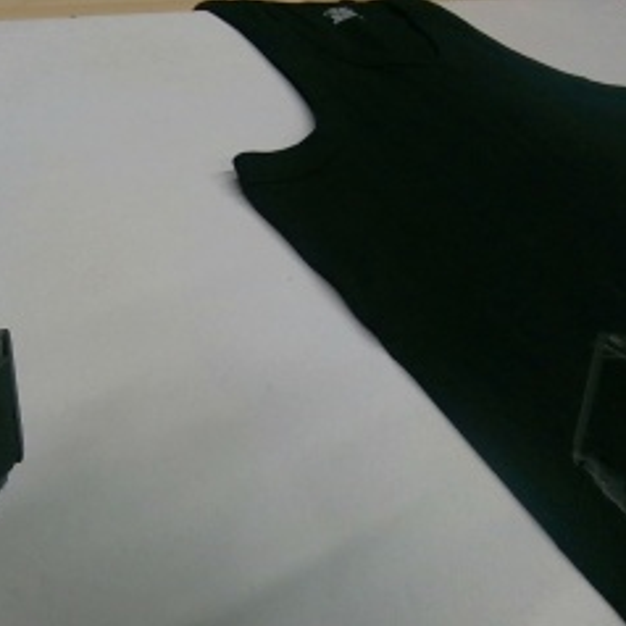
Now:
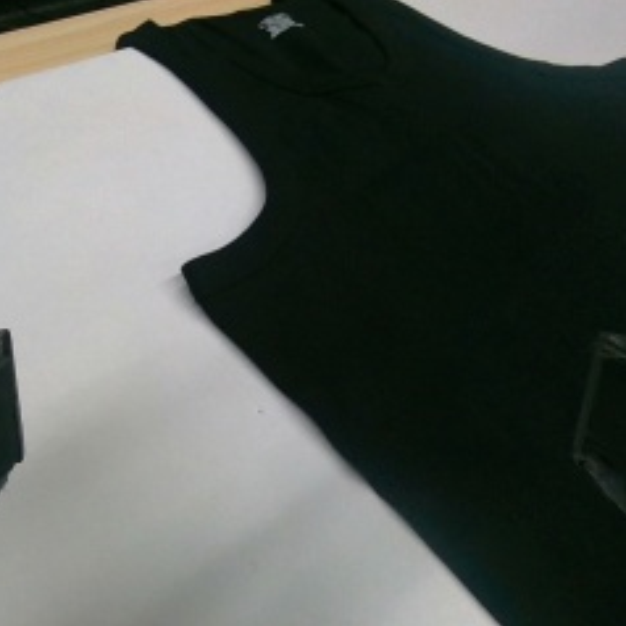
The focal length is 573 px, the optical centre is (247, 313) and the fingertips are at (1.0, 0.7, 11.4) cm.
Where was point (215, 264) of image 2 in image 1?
[264, 162]
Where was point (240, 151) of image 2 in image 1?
[295, 92]
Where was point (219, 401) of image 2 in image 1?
[253, 277]
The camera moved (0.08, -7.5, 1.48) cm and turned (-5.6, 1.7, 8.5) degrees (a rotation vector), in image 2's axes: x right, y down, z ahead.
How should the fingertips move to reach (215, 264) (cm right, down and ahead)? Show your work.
Match in image 1: (264, 162)
Lens distortion: small
With the camera's turn undone = (264, 162) rotated by (5.6, -1.7, -8.5) degrees = (220, 101)
Disparity in y = 101 - 264 = -163 px
Pixels from centre = 101 - 313 = -212 px
Depth = (focal length · move down - pixels from centre · move ahead) / disparity = (573 · (-7.5) - (-212) · 1.48) / (-163) = (-4297.5 - (-313.76)) / (-163) = -3983.74 / (-163) = 24.4 cm
Right of the camera = (x - centre x) · depth / focal length = (215 - 247) · 24.4 / 573 = -1.4 cm
Down from the camera = (y - centre y) · depth / focal length = (264 - 313) · 24.4 / 573 = -2.1 cm
From the fingertips = (right, down, depth) - fingertips = (-1.4, -2.1, 24.4) - (1.0, 0.7, 11.4) = (-2.4, -2.8, 13.0) cm
Between the fingers? no
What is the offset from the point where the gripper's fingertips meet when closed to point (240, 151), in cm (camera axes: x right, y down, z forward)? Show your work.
Match in image 1: (295, 92)
Lens distortion: small
With the camera's turn undone = (295, 92) rotated by (5.6, -1.7, -8.5) degrees = (241, 22)
Disparity in y = 22 - 151 = -129 px
Pixels from centre = 22 - 313 = -291 px
Depth = (focal length · move down - pixels from centre · move ahead) / disparity = (573 · (-7.5) - (-291) · 1.48) / (-129) = (-4297.5 - (-430.68)) / (-129) = -3866.82 / (-129) = 30.0 cm
Right of the camera = (x - centre x) · depth / focal length = (240 - 247) · 30.0 / 573 = -0.4 cm
Down from the camera = (y - centre y) · depth / focal length = (151 - 313) · 30.0 / 573 = -8.5 cm
From the fingertips = (right, down, depth) - fingertips = (-0.4, -8.5, 30.0) - (1.0, 0.7, 11.4) = (-1.4, -9.2, 18.6) cm
Between the fingers? no
